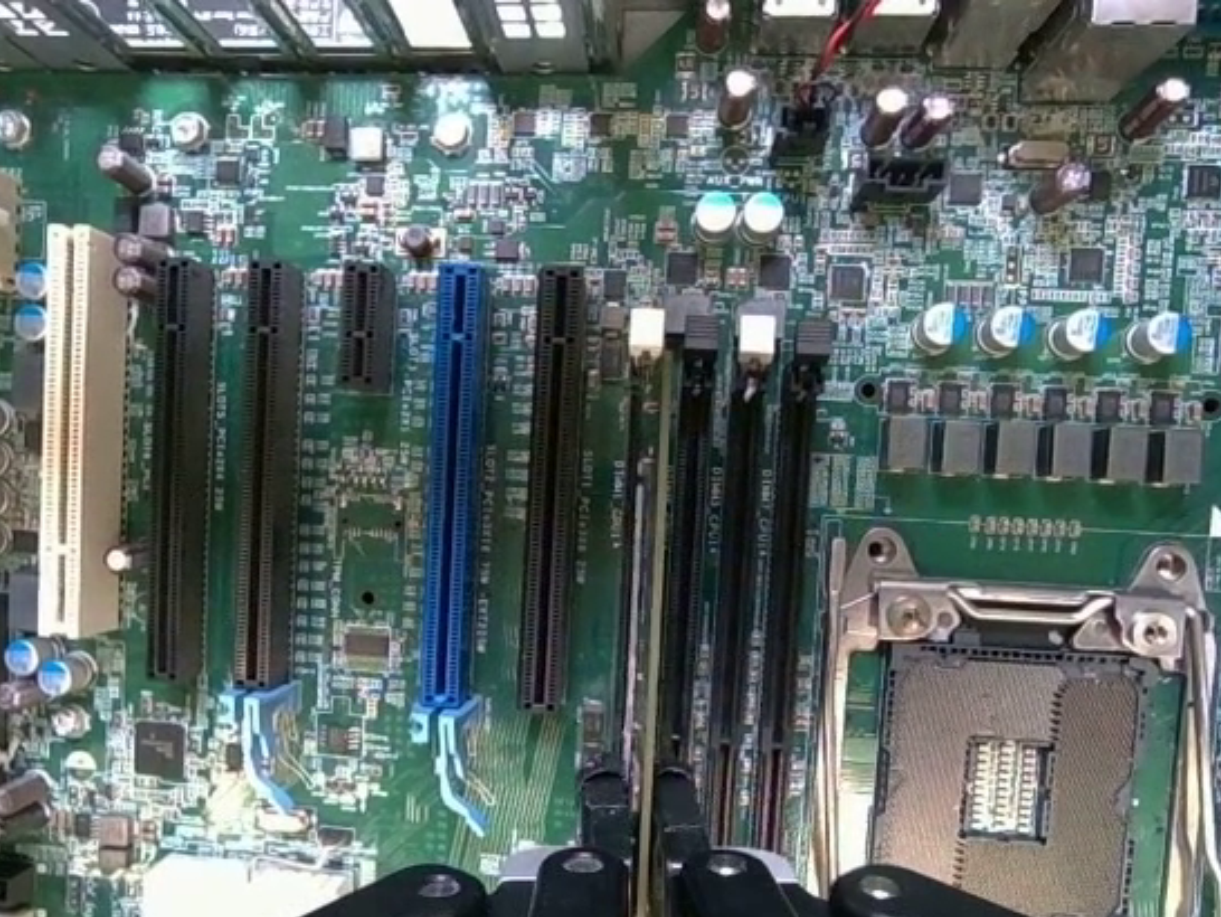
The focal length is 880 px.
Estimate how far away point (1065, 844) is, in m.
0.176
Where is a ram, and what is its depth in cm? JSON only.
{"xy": [645, 582], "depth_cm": 18.3}
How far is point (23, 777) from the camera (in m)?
0.198
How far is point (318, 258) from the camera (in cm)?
18.9
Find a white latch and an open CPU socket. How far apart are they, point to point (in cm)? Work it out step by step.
White latch: pixel (645, 334), depth ~ 16.4 cm
Open CPU socket: pixel (1014, 752), depth ~ 17.7 cm
Gap in the image plane ~ 11.2 cm
Depth gap = 17.7 - 16.4 = 1.3 cm
Straight-line distance = sqrt(gap in the image plane**2 + depth gap**2) = sqrt(11.2**2 + 1.3**2) = 11.3 cm
